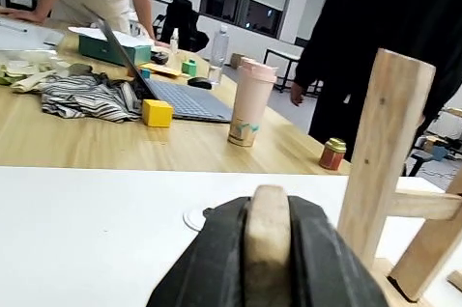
### How far away from the viewer does the cup sit?
roughly 624 millimeters

### Before I do anything, I need to know how wide the cup is.
roughly 67 millimeters

### How long is the cup from one end to the other?
roughly 183 millimeters

